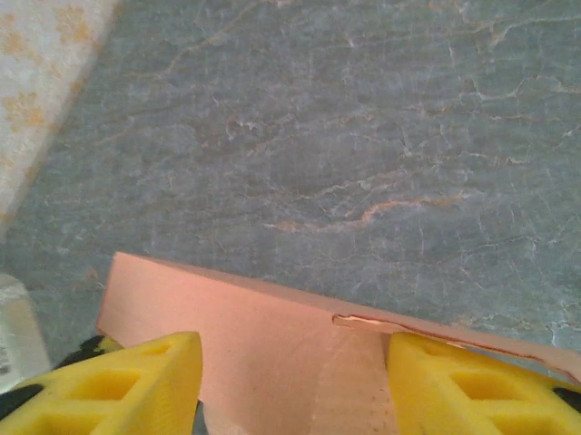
### Before approaching the salmon-orange thin-card paper box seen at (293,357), how far must I move horizontally and vertically to be lined up? Answer in a sentence.
Move the gripper 0.1 cm left and 0.4 cm down.

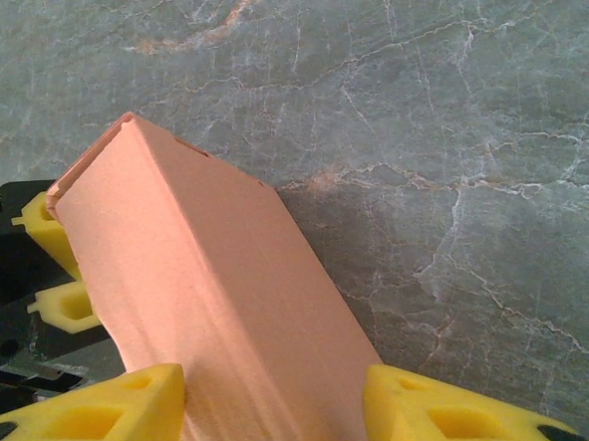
### Before approaching the salmon-orange thin-card paper box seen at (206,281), how far must I move horizontally and vertically to be lined up? Answer in a sentence.
Move the gripper 1.7 cm left and 2.1 cm up.

